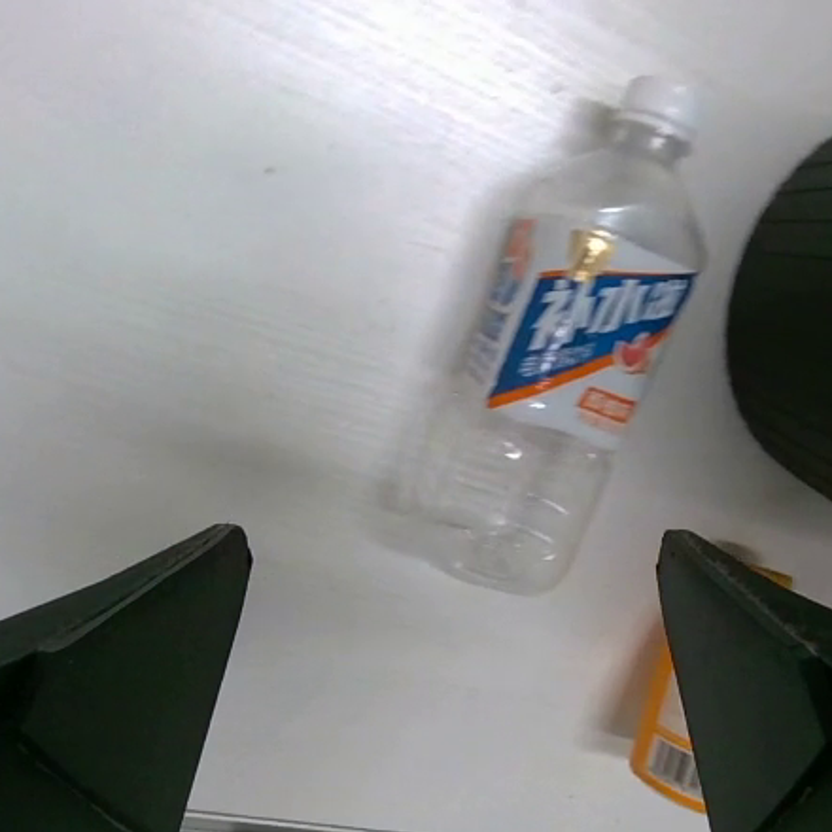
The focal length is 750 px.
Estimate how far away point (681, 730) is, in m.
0.35
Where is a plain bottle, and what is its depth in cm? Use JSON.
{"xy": [503, 490], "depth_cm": 34.2}
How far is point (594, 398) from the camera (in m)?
0.27
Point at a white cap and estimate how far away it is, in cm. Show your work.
Location: (660, 103)
Edges: (624, 92), (696, 115)
Span in the image = sqrt((696 - 624)**2 + (115 - 92)**2) = 76 px
Physical span ~ 2.7 cm
Distance from the camera = focal length * physical span / span in the image = 750 * 2.7 / 76 = 26.6 cm
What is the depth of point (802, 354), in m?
0.29
